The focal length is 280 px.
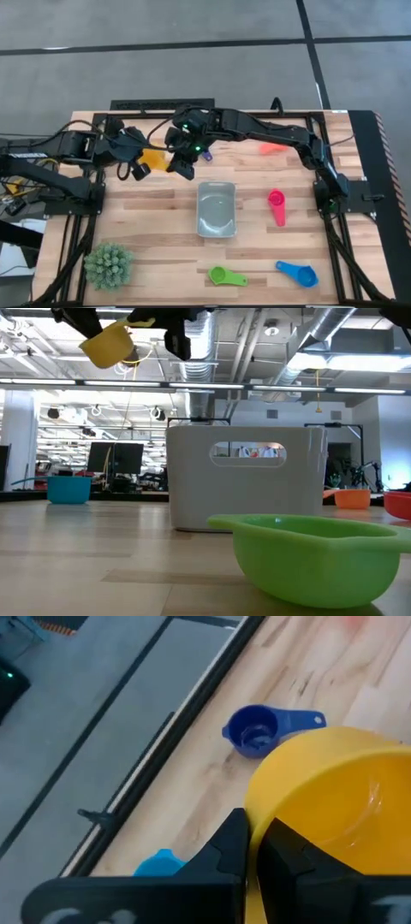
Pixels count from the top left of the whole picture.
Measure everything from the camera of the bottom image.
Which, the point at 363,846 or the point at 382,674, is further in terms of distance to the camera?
the point at 382,674

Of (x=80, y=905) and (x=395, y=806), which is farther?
(x=395, y=806)

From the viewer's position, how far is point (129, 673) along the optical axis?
2.00 metres

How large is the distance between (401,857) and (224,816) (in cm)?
30.5

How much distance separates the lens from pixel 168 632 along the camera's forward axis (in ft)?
6.67

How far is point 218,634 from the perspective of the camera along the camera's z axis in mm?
1859

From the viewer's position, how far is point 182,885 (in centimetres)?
3.5

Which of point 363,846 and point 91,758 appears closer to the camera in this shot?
point 363,846

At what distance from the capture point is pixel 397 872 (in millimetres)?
117

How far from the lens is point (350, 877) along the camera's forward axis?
1.46 inches

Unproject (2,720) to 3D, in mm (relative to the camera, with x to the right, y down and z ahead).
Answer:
(-1673, -412, 2381)

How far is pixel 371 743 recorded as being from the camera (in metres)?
0.09

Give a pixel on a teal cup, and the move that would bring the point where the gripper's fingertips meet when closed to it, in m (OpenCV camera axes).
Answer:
[161, 864], offset (-0.074, 0.102, 0.253)

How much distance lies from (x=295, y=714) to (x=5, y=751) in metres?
2.42

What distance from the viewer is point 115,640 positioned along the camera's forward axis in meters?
2.24

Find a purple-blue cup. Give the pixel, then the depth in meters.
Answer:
[255, 727], 0.424 meters

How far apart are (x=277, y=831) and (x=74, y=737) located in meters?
2.08

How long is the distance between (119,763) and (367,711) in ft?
4.86

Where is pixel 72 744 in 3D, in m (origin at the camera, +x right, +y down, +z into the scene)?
(-0.888, -0.169, 1.911)
